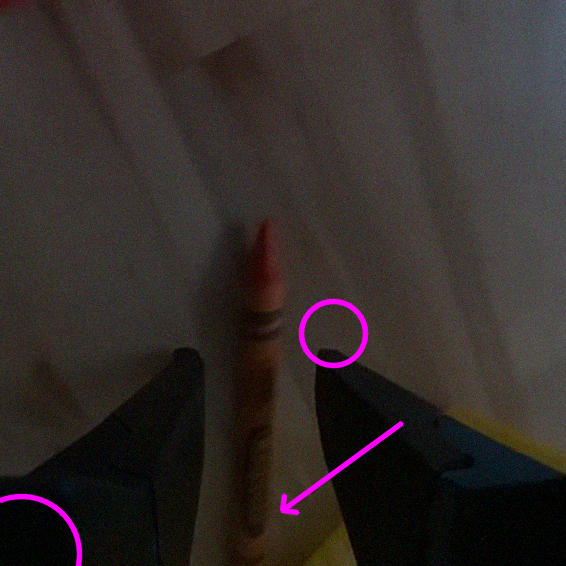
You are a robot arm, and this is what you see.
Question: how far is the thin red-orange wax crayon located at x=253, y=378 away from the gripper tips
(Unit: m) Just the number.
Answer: 0.005

